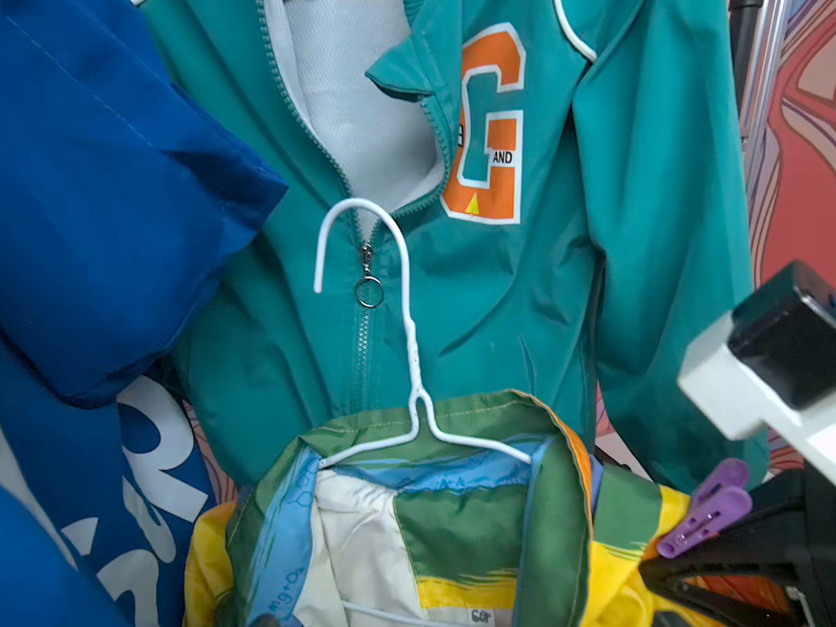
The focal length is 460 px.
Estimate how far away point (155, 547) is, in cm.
29.7
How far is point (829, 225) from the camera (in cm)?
64.4
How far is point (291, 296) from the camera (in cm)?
32.5
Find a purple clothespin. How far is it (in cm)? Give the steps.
Position in the image: (704, 510)
Opposite edges: (673, 557), (749, 471)
Apparent span = √((749 − 673)² + (557 − 471)²) = 115 px
Real span ≈ 4.7 cm
Depth = focal length × real span / apparent span = 460 × 4.7 / 115 = 18.8 cm
